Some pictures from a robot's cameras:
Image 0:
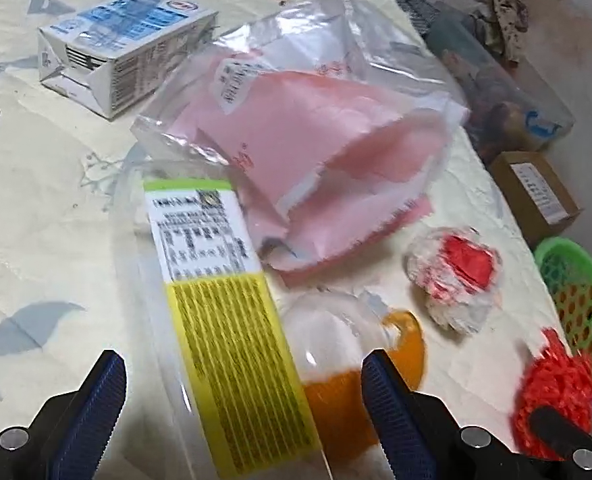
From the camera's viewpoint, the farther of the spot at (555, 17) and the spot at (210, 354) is the spot at (555, 17).
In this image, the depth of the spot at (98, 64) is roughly 185mm.
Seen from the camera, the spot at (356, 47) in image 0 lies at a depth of 153mm.
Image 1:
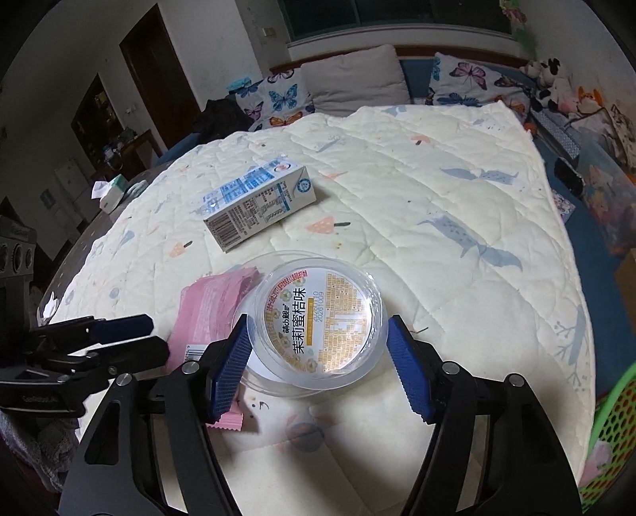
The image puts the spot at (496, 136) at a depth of 242mm.
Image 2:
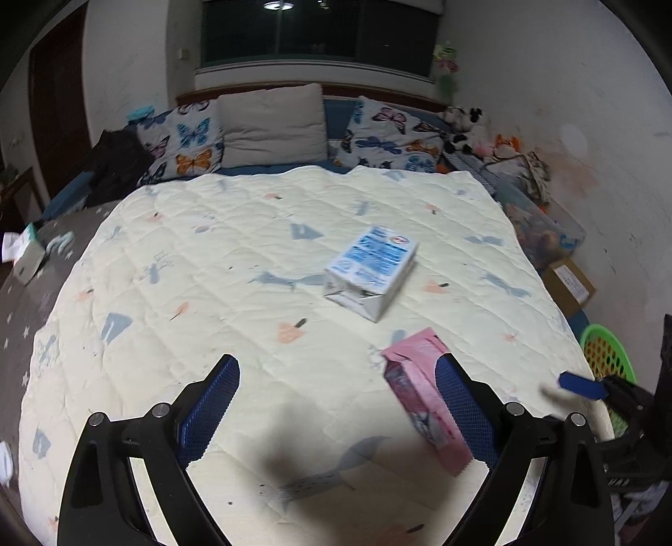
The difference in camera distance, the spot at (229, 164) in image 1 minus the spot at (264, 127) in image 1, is -1019mm.
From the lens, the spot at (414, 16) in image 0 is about 1169mm away.
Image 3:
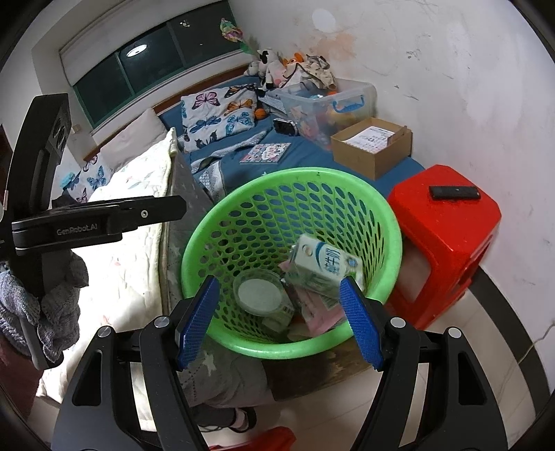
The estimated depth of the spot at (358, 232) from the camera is 316mm.
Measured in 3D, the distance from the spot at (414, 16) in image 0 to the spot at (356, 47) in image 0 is 1257mm.
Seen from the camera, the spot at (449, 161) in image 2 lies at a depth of 1353mm.
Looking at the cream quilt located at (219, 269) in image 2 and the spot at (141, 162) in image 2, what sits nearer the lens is the cream quilt located at (219, 269) in image 2.
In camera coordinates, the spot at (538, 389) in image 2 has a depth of 209mm.
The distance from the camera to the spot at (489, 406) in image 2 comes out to 69mm.
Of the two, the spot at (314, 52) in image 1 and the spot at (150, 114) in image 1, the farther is the spot at (150, 114) in image 1.
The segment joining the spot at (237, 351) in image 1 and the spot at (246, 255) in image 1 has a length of 138mm.
